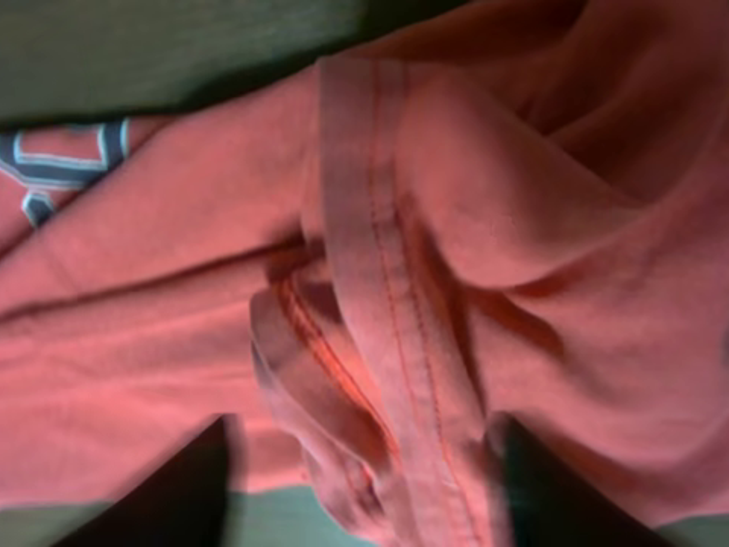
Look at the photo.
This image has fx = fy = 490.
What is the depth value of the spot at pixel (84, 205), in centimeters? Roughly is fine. roughly 16 centimeters
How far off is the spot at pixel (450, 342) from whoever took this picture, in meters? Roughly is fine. roughly 0.13 meters
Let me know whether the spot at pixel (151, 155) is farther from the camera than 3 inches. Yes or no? yes
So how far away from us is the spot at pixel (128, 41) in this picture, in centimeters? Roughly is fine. roughly 15 centimeters
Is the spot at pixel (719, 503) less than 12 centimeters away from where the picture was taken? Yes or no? no
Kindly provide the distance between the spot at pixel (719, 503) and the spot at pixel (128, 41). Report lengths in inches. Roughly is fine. roughly 10 inches
